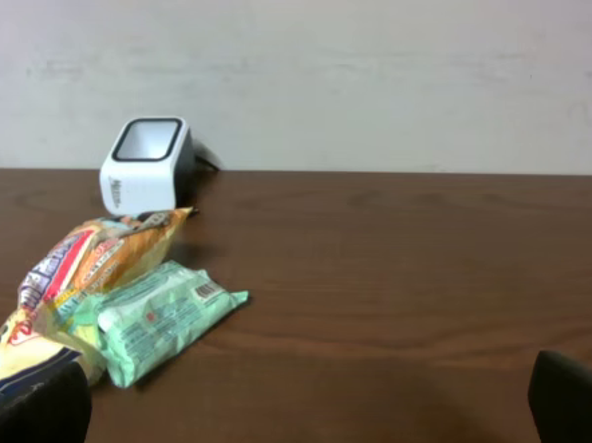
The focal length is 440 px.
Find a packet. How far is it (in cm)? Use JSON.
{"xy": [153, 315], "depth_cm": 31.2}
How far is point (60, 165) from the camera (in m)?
0.651
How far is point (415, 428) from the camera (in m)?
0.265
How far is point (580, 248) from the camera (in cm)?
42.8
